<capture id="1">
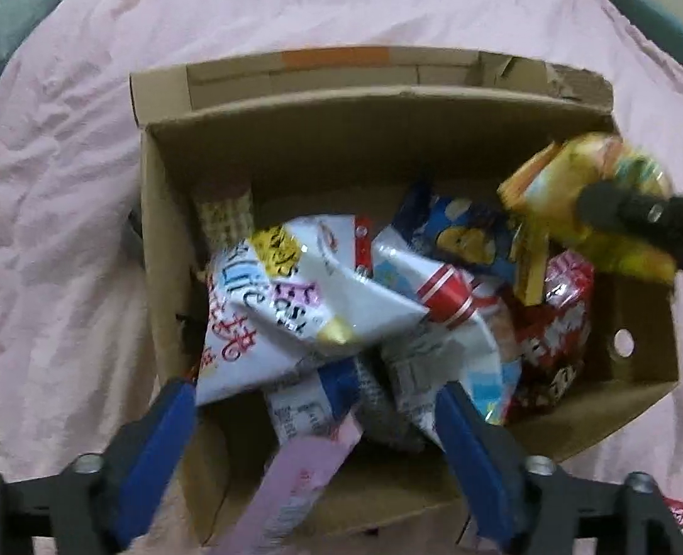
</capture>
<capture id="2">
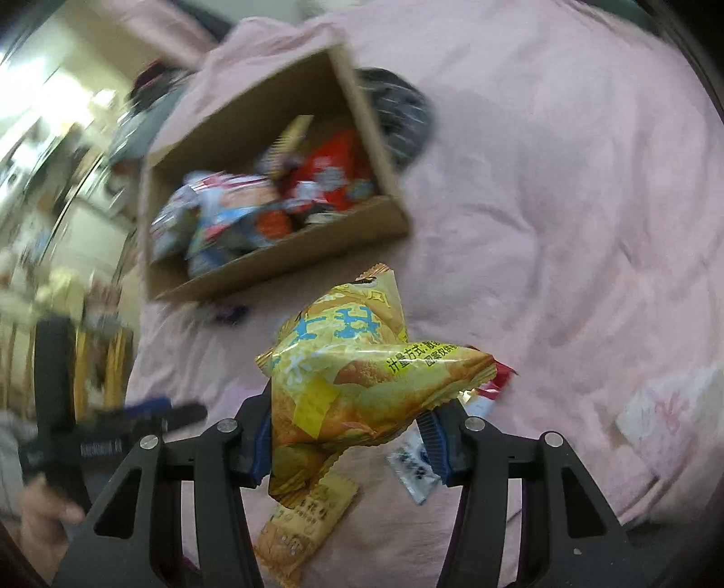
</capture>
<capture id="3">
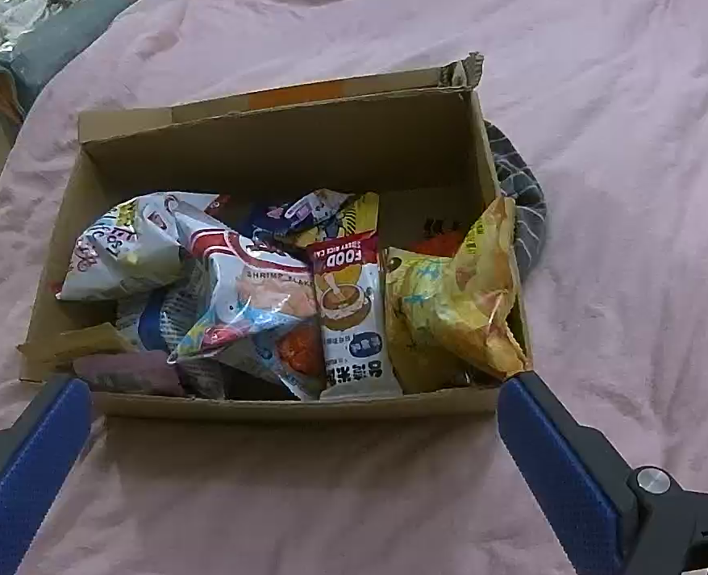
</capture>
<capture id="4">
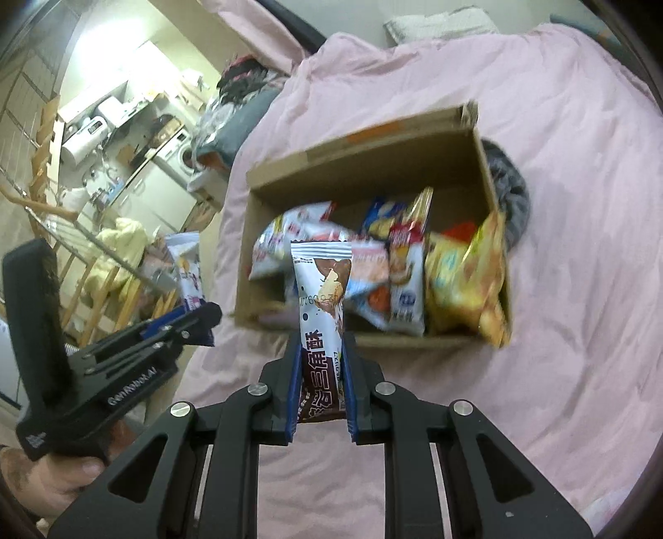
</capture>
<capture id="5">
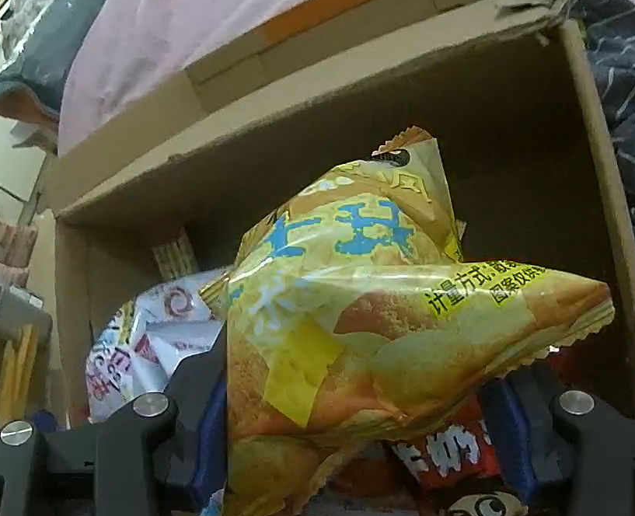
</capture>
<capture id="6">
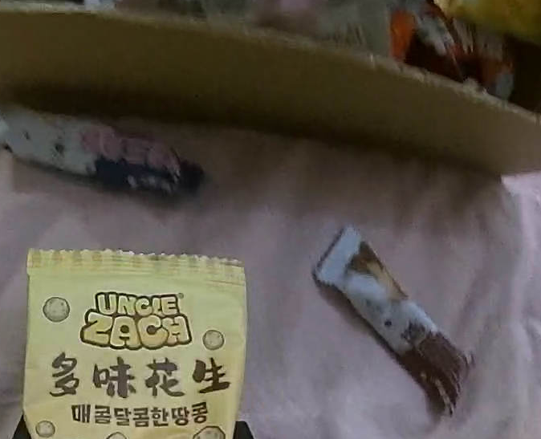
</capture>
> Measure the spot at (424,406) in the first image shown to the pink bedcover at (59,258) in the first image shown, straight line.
28.8 centimetres
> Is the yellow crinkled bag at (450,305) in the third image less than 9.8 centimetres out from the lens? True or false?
false
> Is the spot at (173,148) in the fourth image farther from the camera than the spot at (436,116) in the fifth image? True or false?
true
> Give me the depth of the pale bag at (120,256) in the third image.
27.0 centimetres
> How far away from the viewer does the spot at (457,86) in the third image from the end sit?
42.5 centimetres
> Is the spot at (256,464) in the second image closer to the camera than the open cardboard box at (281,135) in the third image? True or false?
true
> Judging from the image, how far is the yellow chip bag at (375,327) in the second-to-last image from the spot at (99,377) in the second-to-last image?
20.0 centimetres
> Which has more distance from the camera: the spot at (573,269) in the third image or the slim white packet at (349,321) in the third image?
the spot at (573,269) in the third image
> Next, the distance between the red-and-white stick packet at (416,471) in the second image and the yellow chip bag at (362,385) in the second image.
11.7 centimetres
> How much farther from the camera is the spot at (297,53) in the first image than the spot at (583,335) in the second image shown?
15.4 centimetres
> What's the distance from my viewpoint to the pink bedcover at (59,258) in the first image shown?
25.3 centimetres
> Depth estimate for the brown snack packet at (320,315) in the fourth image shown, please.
10.6 centimetres
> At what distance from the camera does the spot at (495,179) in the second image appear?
21.7 centimetres
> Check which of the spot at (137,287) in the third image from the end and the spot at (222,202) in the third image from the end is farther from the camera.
the spot at (137,287) in the third image from the end
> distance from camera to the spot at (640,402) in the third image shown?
27.4 centimetres
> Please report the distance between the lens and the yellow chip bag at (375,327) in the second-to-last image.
8.0 centimetres
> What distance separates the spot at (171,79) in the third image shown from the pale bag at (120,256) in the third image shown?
46.7 centimetres
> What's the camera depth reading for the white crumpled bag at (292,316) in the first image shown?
14.4 centimetres
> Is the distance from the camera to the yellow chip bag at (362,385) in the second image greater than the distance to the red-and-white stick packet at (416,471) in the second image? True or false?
false
